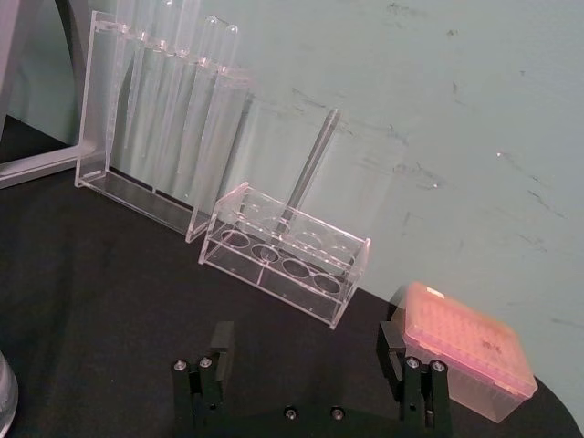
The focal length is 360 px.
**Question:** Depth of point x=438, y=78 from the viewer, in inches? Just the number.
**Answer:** 13.1

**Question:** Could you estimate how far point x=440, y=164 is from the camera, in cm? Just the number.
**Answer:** 36.1

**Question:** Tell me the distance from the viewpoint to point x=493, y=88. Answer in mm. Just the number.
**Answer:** 323

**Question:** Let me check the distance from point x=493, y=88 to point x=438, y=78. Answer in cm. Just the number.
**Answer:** 4.9

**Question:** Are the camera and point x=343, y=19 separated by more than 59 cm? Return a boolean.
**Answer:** false

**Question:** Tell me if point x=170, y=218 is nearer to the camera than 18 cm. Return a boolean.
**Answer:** false

